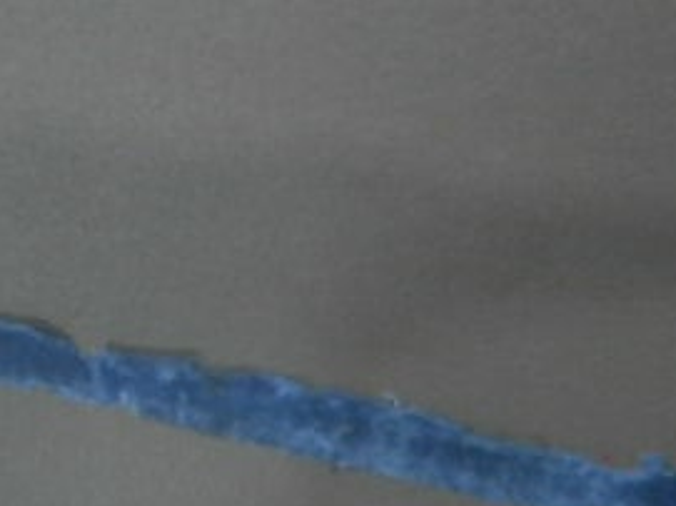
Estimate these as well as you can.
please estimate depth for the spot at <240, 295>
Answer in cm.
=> 13.7
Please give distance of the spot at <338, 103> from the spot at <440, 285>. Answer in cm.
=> 2.4
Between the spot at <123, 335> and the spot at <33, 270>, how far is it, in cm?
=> 1.4
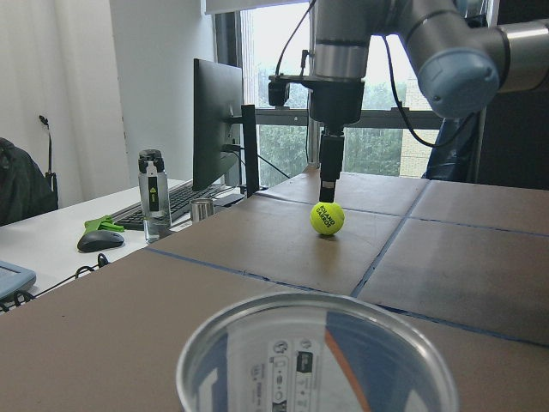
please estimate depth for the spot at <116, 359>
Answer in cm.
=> 43.7
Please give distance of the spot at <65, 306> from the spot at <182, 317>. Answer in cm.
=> 16.8
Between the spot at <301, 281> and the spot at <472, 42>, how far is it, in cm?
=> 38.2
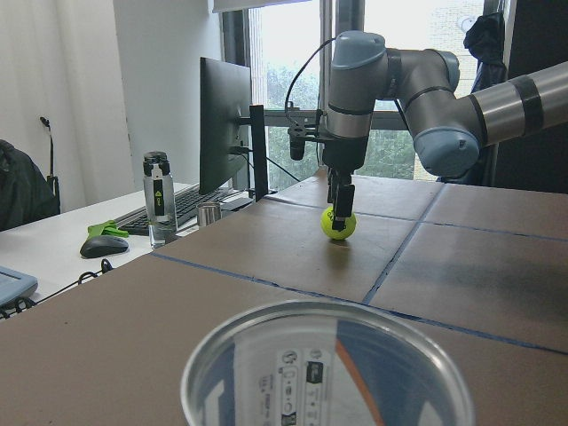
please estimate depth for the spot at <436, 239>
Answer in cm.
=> 79.1
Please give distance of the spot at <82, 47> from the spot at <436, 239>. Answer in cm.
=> 215.2
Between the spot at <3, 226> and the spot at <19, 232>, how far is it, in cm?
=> 8.6
